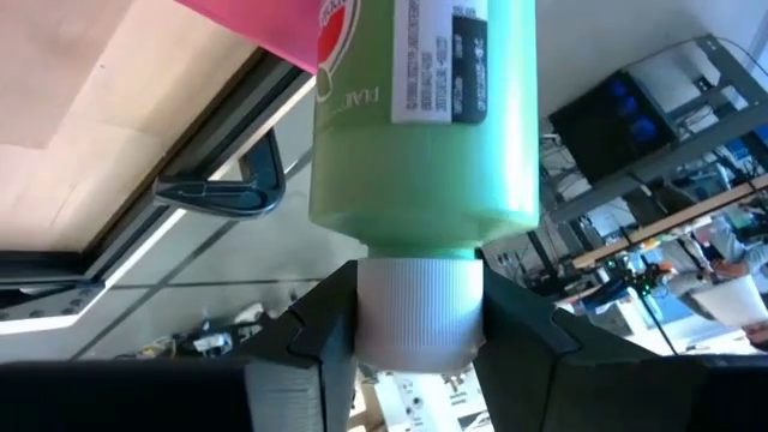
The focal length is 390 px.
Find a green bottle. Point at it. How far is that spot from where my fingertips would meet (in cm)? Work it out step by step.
Where the fingertips would meet: at (419, 279), depth ≈ 10.9 cm
Green bottle: at (425, 167), depth ≈ 7.6 cm
Forward = object depth - fingertip depth = 7.6 - 10.9 = -3.3 cm
Right of the fingertips ≈ -0.2 cm
Down from the fingertips ≈ -2.7 cm
Straight-line distance = √(forward² + right² + down²) = √((-3.3)² + (-0.2)² + (-2.7)²) = 4.3 cm
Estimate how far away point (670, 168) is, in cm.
212.1
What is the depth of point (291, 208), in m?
2.22
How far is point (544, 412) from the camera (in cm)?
6.7
